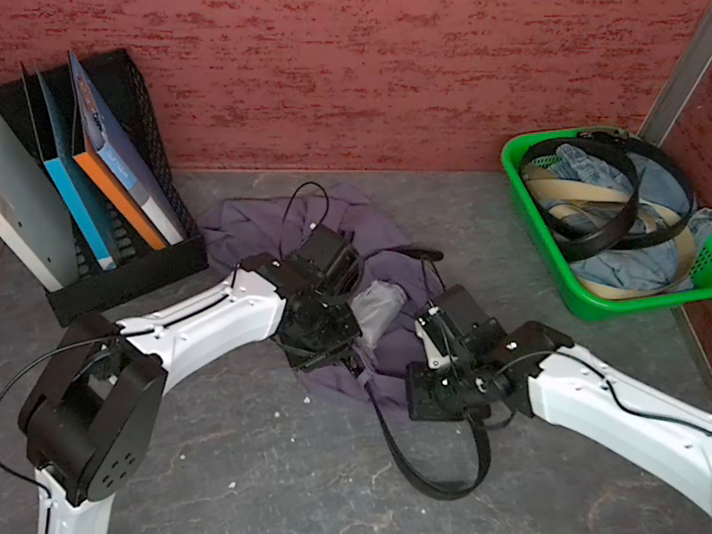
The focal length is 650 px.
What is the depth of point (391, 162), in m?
1.254
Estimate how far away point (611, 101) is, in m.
1.142
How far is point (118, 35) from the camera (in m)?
1.041
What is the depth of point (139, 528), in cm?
82.9
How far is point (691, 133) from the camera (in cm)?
109.1
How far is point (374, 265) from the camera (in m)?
0.976
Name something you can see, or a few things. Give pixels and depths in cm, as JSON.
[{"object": "orange folder", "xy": [107, 189], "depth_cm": 89.6}, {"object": "cyan folder", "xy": [78, 188], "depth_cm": 86.4}, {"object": "black perforated file rack", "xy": [91, 122], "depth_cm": 88.0}, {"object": "blue white folder", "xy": [104, 129], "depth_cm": 85.1}, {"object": "tan woven belt", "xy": [535, 177], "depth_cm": 114.7}, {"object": "blue denim jeans", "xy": [628, 221], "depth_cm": 98.8}]
